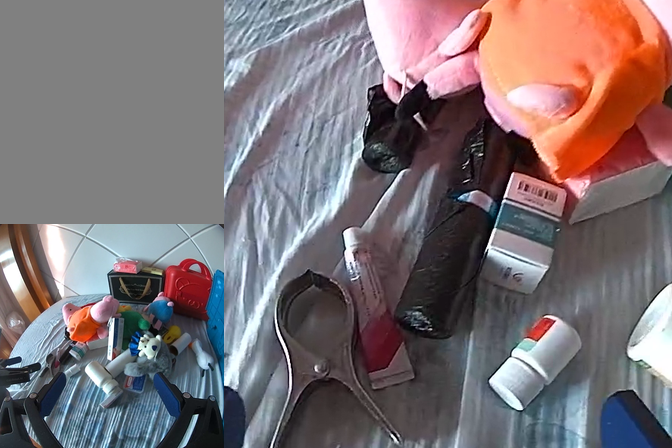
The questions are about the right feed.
From the camera's point of view, is the tube at pixel (375, 311) or the orange dress at pixel (572, 68) farther away?

the tube

What is the length of the small white vial at pixel (534, 362) at its widest or tallest, whichever is longer?

54mm

what is distance of the small white vial at pixel (534, 362) to the camera

239mm

what depth is the black bag roll at pixel (451, 258) at

260mm

